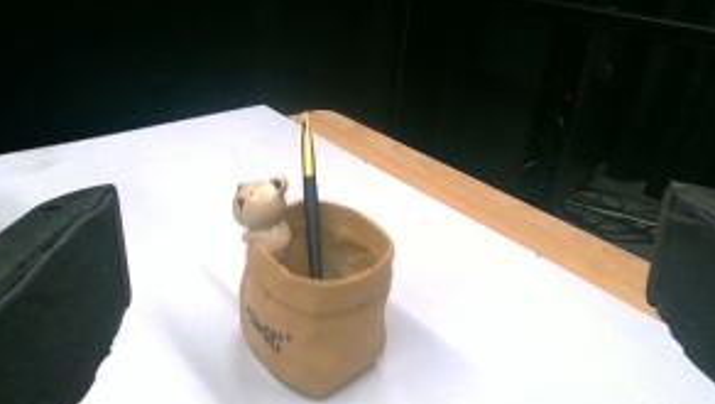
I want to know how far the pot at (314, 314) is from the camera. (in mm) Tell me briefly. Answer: 253 mm from the camera.
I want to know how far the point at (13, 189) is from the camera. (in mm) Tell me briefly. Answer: 443 mm from the camera.
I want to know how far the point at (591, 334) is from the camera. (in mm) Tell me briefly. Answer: 347 mm from the camera.
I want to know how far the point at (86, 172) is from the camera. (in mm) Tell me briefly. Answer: 480 mm from the camera.
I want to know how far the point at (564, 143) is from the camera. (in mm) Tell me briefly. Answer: 1547 mm from the camera.
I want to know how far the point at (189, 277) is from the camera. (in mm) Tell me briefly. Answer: 362 mm from the camera.
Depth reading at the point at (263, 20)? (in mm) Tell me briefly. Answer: Depth: 1119 mm.
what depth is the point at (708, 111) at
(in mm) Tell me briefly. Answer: About 1774 mm.
